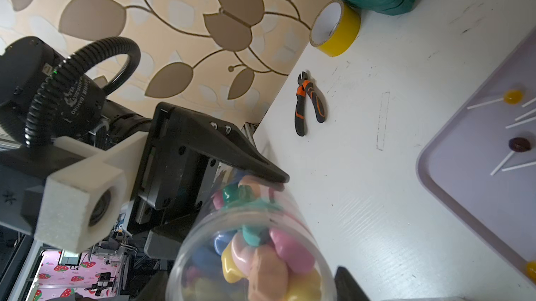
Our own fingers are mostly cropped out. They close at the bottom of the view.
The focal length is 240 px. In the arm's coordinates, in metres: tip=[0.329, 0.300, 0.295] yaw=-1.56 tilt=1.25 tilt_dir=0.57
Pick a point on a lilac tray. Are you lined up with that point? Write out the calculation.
Lilac tray: pixel (497, 205)
Spot straight below the gripper: (496, 284)
Offset right in the image: about 0.026 m
Offset up in the image: about 0.066 m
Image right, in the arm's axes = (cos(yaw), sin(yaw)) = (cos(-1.56), sin(-1.56)) = (0.011, -1.000)
Image up, in the arm's axes = (-sin(yaw), cos(yaw)) = (1.000, 0.011)
Move = offset right * image right + offset up * image up = 0.026 * (0.011, -1.000) + 0.066 * (1.000, 0.011) = (0.066, -0.025) m
Goal = tip + move = (0.329, 0.300) + (0.066, -0.025) = (0.395, 0.275) m
Distance to move = sqrt(0.066^2 + (-0.025)^2) = 0.071 m
Lined up (within 0.02 m)? 0.071 >= 0.02, so no
